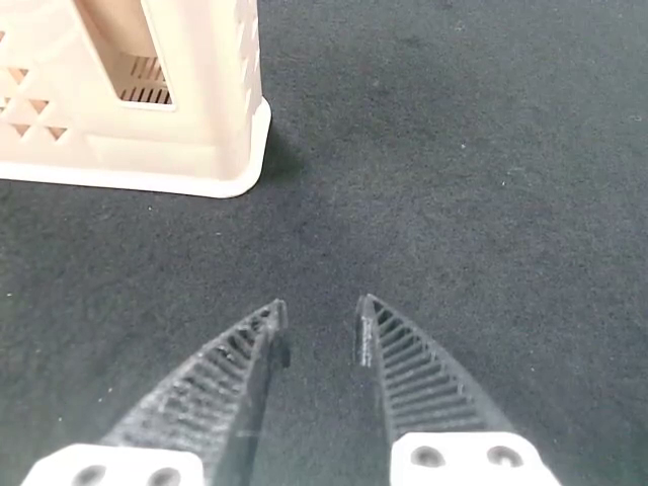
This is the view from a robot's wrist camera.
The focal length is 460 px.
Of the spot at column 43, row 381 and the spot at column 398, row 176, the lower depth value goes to the spot at column 43, row 381.
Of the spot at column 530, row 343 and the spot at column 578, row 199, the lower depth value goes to the spot at column 530, row 343.
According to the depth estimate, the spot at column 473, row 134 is 23.8 centimeters from the camera.
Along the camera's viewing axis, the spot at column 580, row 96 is 25.2 centimeters out.
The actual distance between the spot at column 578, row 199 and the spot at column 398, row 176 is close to 8.7 centimeters.
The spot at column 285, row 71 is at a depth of 25.5 centimeters.
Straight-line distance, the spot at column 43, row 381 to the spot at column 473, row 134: 22.5 centimeters.
